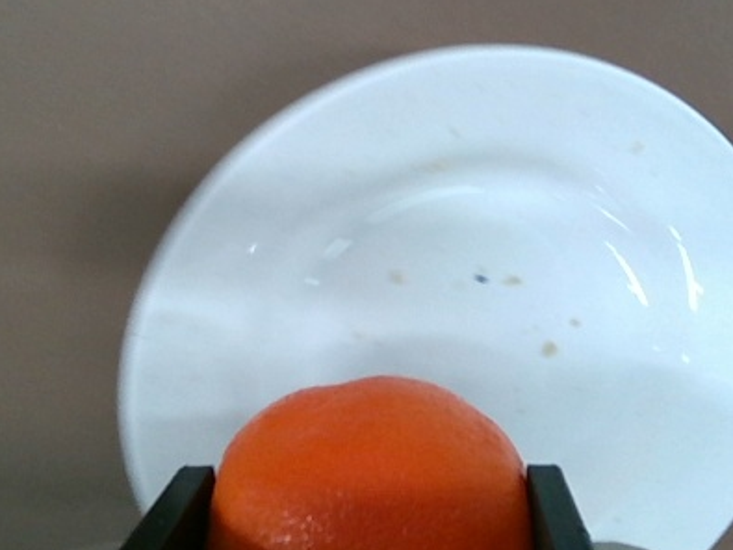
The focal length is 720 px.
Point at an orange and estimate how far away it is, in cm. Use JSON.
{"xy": [373, 532], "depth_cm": 12.7}
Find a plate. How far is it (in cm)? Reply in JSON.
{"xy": [513, 225], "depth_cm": 24.4}
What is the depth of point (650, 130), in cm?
22.2
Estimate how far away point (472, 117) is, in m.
0.21
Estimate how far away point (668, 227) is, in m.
0.24
